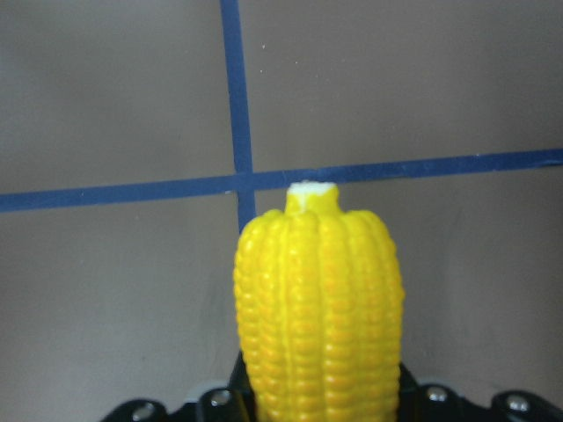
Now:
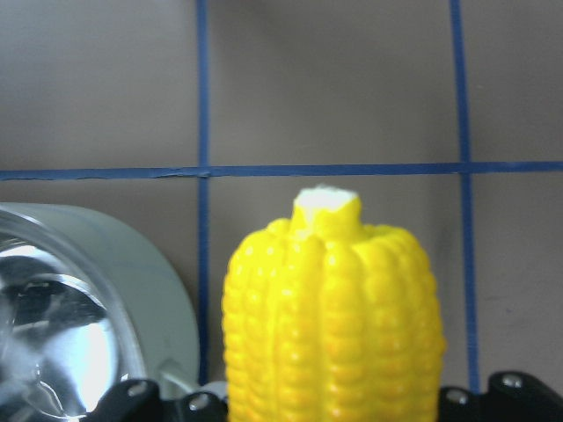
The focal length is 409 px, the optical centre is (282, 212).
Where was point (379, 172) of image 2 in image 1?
[103, 198]
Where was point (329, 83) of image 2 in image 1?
[12, 52]
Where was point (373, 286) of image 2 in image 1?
moved
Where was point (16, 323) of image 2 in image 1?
out of view
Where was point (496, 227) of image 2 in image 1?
hidden
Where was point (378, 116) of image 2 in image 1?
[97, 103]
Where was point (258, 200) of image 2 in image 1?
out of view
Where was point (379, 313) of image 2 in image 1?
moved
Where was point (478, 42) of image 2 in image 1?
out of view
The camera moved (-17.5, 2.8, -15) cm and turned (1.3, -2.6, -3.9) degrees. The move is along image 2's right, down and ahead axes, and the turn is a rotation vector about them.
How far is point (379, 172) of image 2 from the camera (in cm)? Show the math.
In image 1: (103, 198)
Lens distortion: small
Without the rotation = (103, 198) rotated by (-1.3, 2.6, 3.9) degrees = (126, 196)
Disparity in x = 126 - 379 = -253 px
Pixels from centre = 126 - 282 = -156 px
Depth = (focal length × move right - pixels from centre × move ahead) / disparity = (409 × (-17.5) - (-156) × (-15)) / (-253) = (-7157.5 - 2340) / (-253) = -9497.5 / (-253) = 37.5 cm
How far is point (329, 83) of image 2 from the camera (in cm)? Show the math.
In image 1: (12, 52)
Lens distortion: small
Without the rotation = (12, 52) rotated by (-1.3, 2.6, 3.9) degrees = (51, 50)
Disparity in x = 51 - 329 = -278 px
Pixels from centre = 51 - 282 = -231 px
Depth = (focal length × move right - pixels from centre × move ahead) / disparity = (409 × (-17.5) - (-231) × (-15)) / (-278) = (-7157.5 - 3465) / (-278) = -10622.5 / (-278) = 38.2 cm
